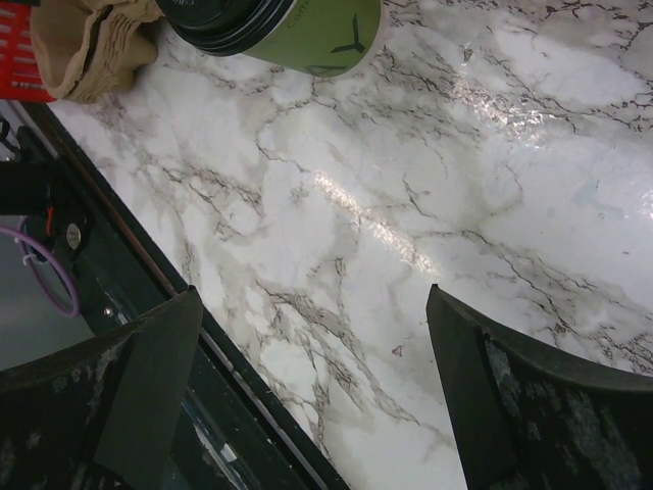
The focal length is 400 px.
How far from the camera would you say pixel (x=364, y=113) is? Approx. 262 mm
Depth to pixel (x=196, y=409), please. Approx. 377 mm
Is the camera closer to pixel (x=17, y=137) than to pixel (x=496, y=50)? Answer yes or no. No
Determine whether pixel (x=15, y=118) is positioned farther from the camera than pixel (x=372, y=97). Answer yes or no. Yes
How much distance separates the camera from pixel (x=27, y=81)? Approx. 418 mm
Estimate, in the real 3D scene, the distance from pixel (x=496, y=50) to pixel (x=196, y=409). Approx. 376 mm
